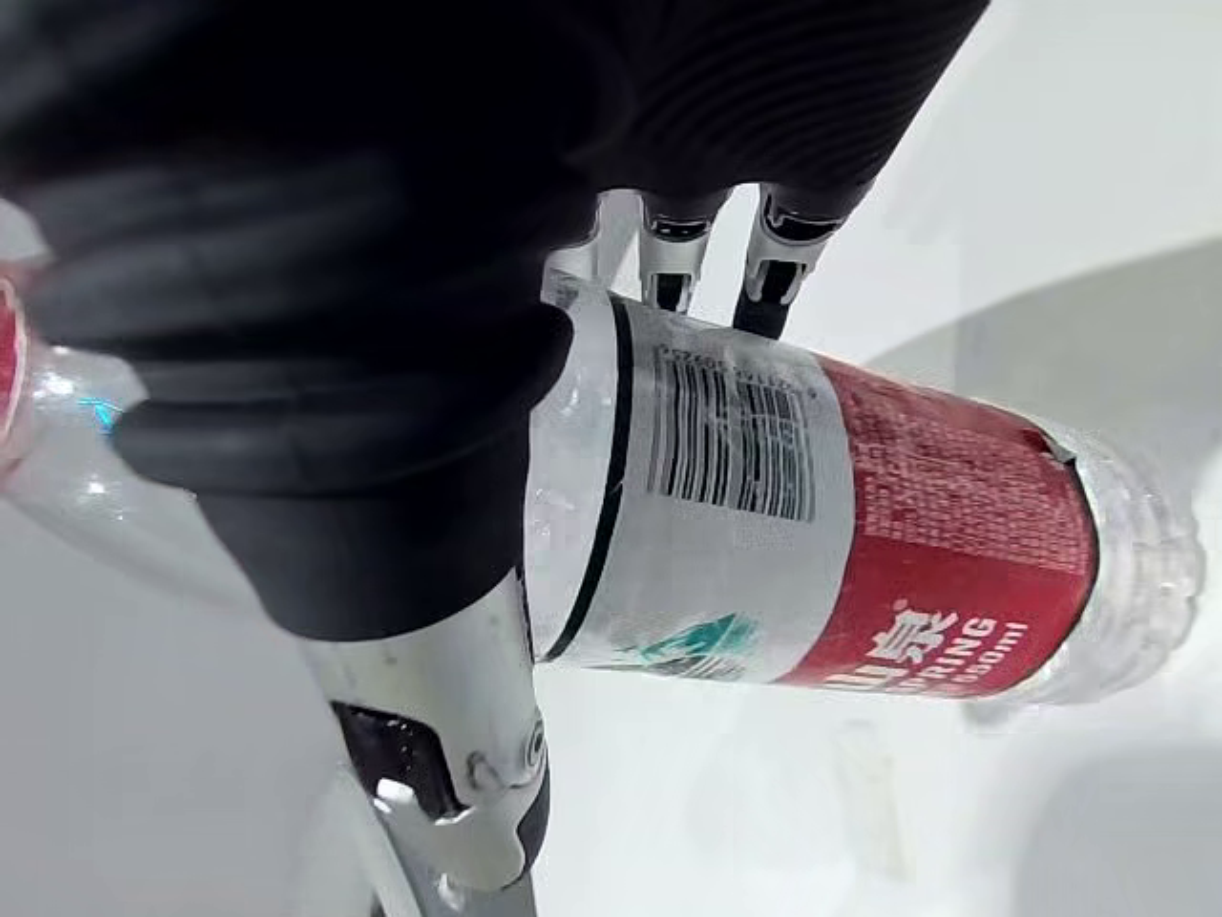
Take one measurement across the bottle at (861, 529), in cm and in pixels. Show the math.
Actual size ≈ 6.3 cm
Opposite edges: (841, 689), (881, 376)
Size in pixels = √((881 − 841)² + (689 − 376)²) = 316 px
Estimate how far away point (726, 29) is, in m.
0.057
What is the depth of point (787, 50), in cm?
6.3
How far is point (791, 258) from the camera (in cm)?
14.0
